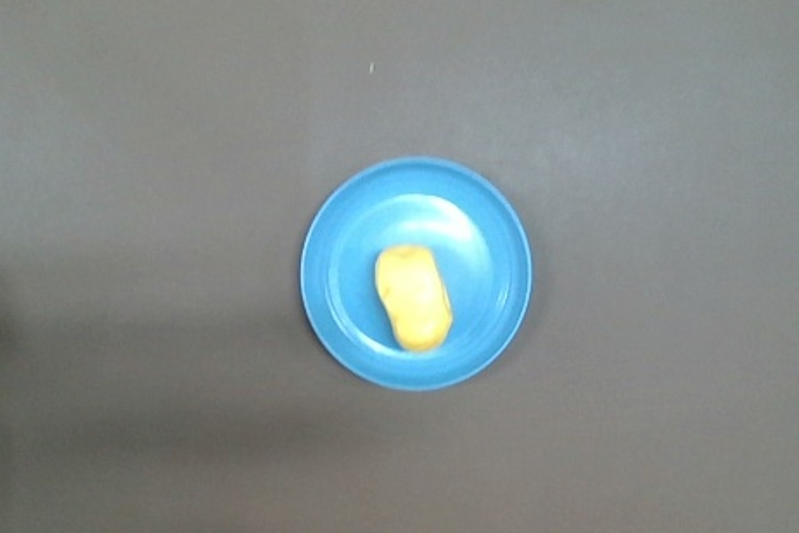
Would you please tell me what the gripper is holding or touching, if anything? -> No gripper is visible in the photo, and nothing is seen being held or touched.
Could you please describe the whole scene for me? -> A round blue plate sits on a plain grey-brown surface, with a single yellow, lumpy, potato-like object resting on it. The plate's glossy surface reflects some light, and there are soft shadows on the left side of the surface.
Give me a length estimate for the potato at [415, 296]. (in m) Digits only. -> 0.091
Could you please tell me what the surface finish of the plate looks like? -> Smooth and glossy
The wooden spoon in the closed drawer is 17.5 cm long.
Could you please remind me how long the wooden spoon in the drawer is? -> 17.5 cm
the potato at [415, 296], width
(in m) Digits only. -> 0.053
